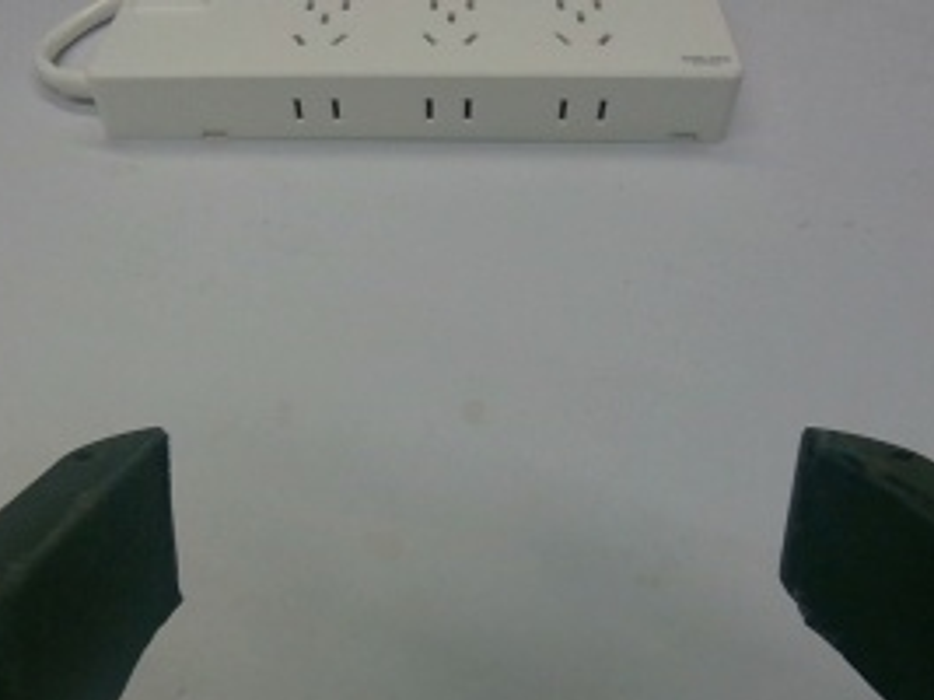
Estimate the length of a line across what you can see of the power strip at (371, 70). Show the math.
Actual span ~ 21.1 cm
Edge pixels: (89, 70), (739, 70)
Apparent span = 739 - 89 = 650 px
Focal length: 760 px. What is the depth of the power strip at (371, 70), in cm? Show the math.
Depth = focal length * actual span / apparent span = 760 * 21.1 / 650 = 24.7 cm
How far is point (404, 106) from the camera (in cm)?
25.1
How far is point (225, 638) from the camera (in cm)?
16.1
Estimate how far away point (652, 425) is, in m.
0.19
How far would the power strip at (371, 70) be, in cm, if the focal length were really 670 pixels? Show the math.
Depth = focal length * actual span / apparent span = 670 * 21.1 / 650 = 21.7 cm
